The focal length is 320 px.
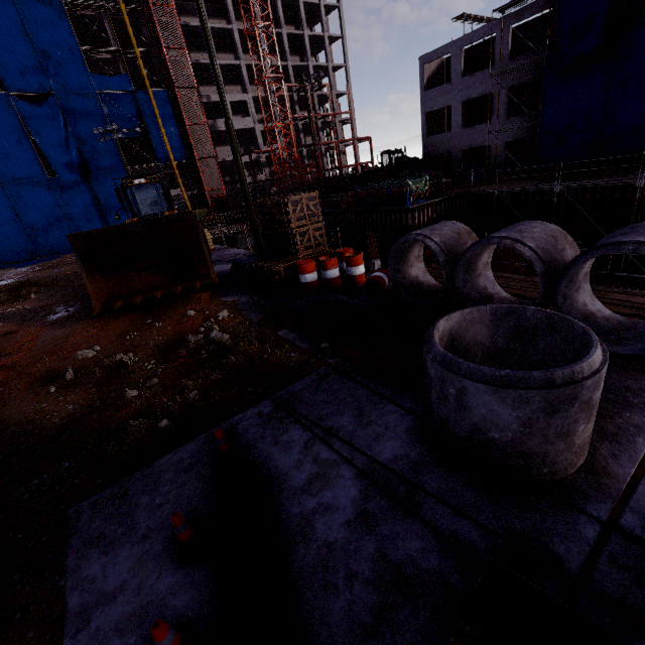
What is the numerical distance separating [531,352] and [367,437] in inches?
92.7

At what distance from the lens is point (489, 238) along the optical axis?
560cm

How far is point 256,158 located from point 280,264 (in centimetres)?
4853

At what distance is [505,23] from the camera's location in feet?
82.2

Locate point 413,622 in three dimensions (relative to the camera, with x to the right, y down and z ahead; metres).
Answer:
(0.68, 2.25, 2.42)

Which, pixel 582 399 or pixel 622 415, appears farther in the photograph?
pixel 622 415

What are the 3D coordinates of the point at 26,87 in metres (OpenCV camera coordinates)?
(-30.75, -24.47, 33.53)

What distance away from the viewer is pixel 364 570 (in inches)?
110

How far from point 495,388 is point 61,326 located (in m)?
13.2

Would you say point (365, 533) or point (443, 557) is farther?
point (365, 533)

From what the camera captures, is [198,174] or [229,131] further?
[198,174]

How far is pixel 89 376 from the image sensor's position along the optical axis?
7.07 m

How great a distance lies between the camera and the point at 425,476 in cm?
351

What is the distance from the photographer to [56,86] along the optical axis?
1369 inches

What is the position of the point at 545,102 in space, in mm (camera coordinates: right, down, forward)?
(16256, -16035, 23484)

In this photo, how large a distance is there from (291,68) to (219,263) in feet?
166

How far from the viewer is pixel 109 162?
38938 millimetres

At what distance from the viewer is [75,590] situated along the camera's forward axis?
305 cm

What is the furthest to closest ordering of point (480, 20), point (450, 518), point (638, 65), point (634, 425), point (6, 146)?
1. point (480, 20)
2. point (6, 146)
3. point (638, 65)
4. point (634, 425)
5. point (450, 518)

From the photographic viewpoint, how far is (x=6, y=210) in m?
34.8

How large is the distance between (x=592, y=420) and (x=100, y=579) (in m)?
4.97

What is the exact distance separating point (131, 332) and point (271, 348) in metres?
5.01

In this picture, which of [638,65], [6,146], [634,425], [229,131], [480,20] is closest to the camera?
[634,425]
